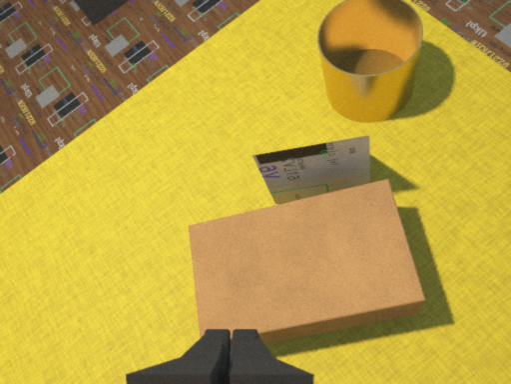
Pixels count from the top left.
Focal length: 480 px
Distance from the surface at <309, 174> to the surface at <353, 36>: 15.4 cm
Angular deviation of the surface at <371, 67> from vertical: 90°
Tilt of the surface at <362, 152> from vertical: 0°
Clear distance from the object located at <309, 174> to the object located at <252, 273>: 1.8 cm
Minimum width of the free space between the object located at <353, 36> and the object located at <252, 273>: 8.0 cm
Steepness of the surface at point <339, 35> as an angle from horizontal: 89°
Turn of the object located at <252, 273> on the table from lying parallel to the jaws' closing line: 9°
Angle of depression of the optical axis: 64°
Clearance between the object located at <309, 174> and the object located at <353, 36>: 2.6 cm
